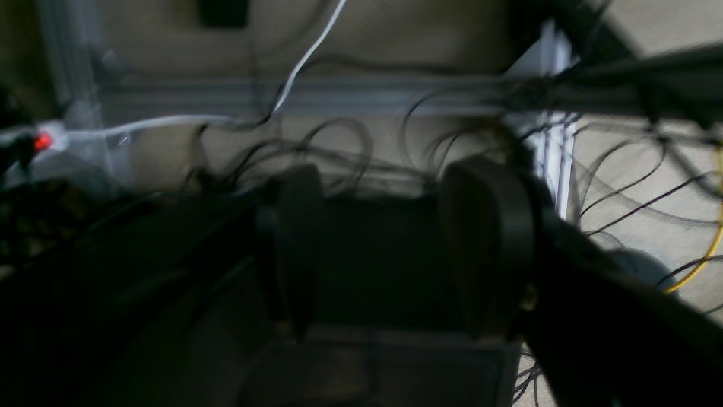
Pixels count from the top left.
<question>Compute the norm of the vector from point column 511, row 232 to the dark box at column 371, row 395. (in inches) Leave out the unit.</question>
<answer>12.6</answer>
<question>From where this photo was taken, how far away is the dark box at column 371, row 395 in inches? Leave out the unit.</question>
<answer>14.0</answer>
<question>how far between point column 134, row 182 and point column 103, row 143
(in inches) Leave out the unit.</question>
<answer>3.9</answer>
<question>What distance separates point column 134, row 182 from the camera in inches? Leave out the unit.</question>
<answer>35.5</answer>
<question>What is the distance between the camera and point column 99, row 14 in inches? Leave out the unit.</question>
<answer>32.7</answer>
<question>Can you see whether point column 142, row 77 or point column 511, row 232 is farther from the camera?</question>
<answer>point column 142, row 77</answer>
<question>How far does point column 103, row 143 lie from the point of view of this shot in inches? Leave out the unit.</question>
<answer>32.9</answer>
